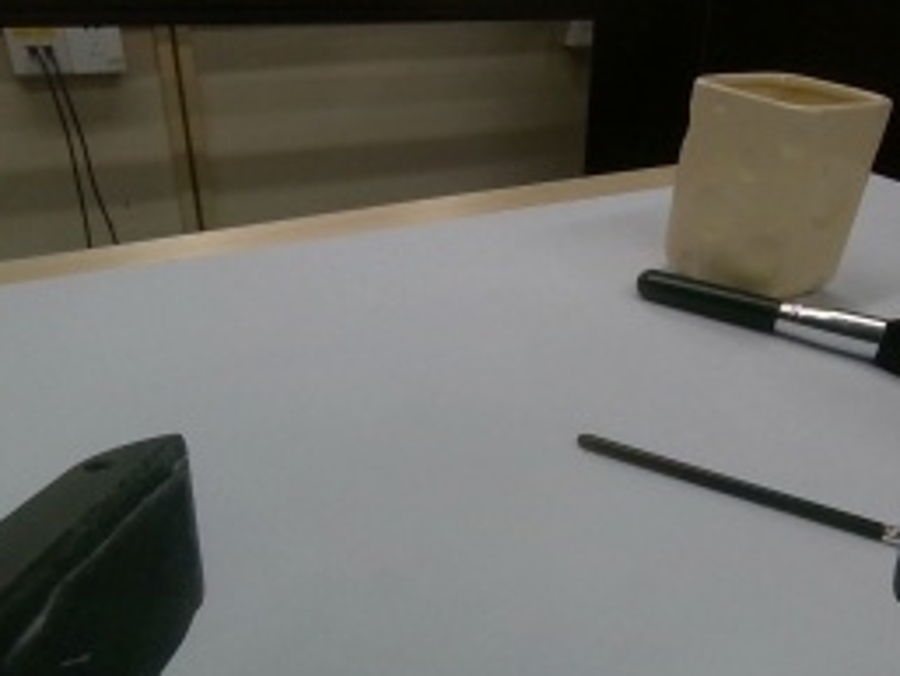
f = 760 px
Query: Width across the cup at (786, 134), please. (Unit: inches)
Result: 3.8
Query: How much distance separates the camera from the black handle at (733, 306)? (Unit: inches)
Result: 15.8
